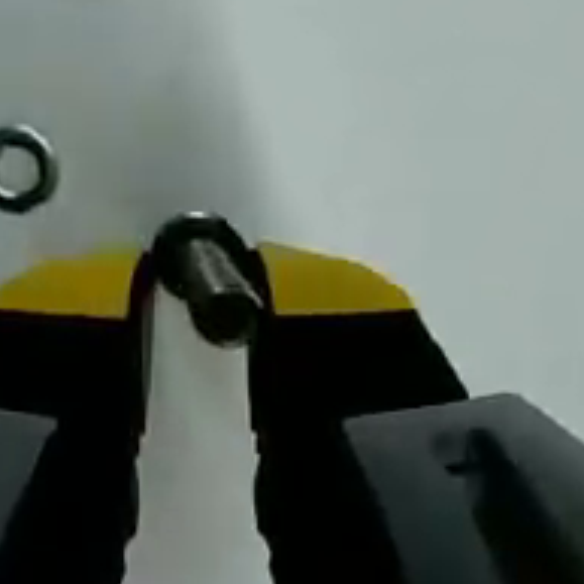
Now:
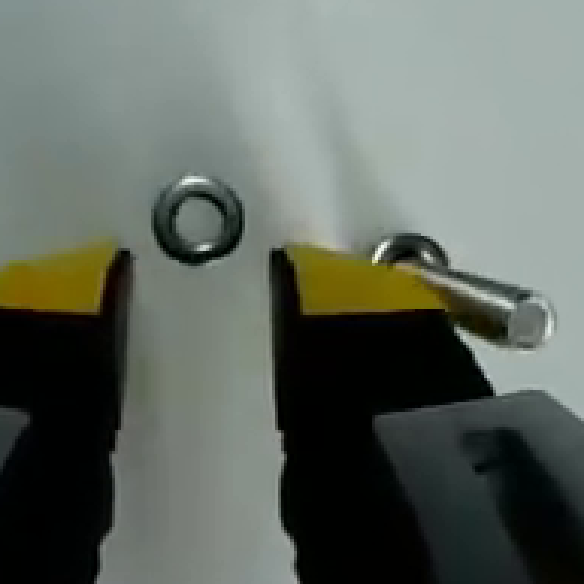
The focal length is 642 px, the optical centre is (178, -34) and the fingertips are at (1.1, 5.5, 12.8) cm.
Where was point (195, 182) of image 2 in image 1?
[14, 130]
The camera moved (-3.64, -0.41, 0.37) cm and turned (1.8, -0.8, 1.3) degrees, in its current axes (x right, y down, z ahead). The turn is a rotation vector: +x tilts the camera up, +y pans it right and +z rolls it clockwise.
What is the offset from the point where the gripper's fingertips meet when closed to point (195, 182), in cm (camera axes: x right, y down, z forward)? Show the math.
Match in image 1: (14, 130)
Lens distortion: small
Corrected for the turn = (14, 130) rotated by (-1.8, 0.8, -1.3) degrees = (26, 155)
Parallax in x = 26 - 195 = -169 px
Pixels from centre = 26 - 178 = -152 px
Depth = (focal length × move right - pixels from centre × move ahead) / parallax = (642 × (-3.64) - (-152) × 0.37) / (-169) = (-2336.88 - (-56.24)) / (-169) = -2280.64 / (-169) = 13.5 cm
Right of the camera ≈ 0.4 cm
Down from the camera ≈ 4.7 cm
From the fingertips = (right, down, depth) - fingertips = (0.4, 4.7, 13.5) - (1.1, 5.5, 12.8) = (-0.7, -0.8, 0.7) cm
If I closed now, would that point be between the fingertips? maybe
